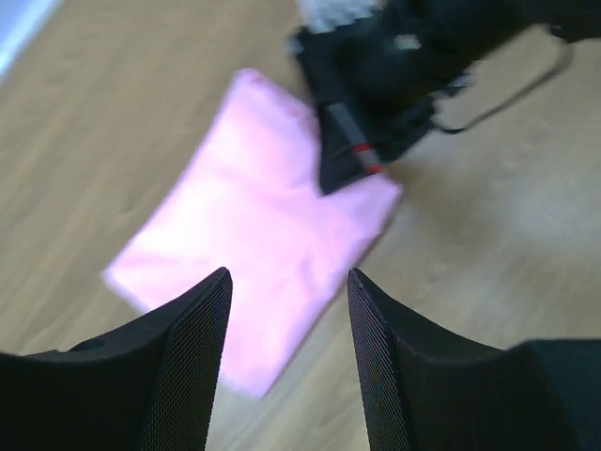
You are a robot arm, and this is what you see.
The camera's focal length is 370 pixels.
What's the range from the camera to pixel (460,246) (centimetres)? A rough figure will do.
Looks like 31 centimetres.
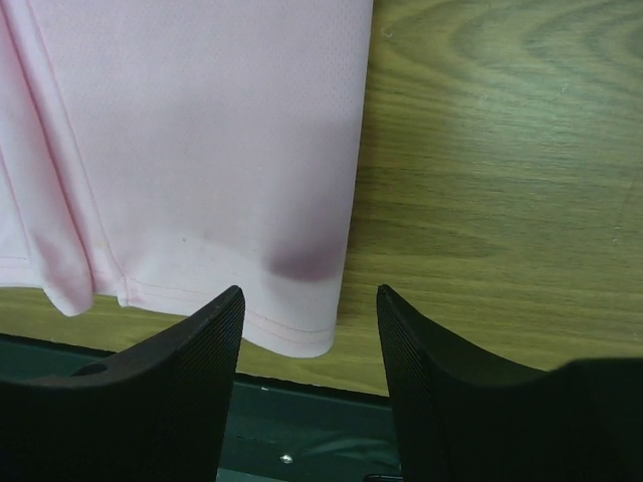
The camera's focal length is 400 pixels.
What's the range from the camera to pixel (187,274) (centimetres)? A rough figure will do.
Looks like 19 centimetres.
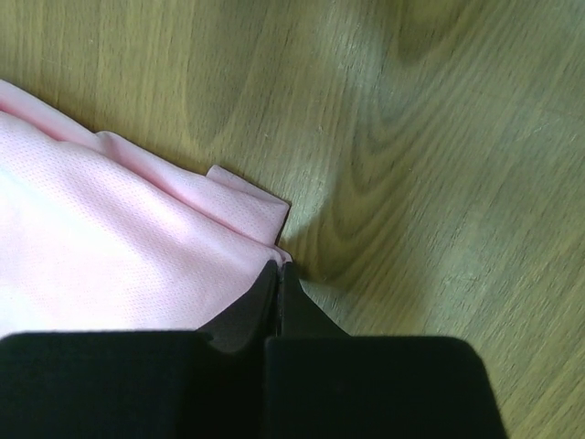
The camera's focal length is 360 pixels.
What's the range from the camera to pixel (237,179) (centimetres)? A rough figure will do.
Looks like 15 centimetres.
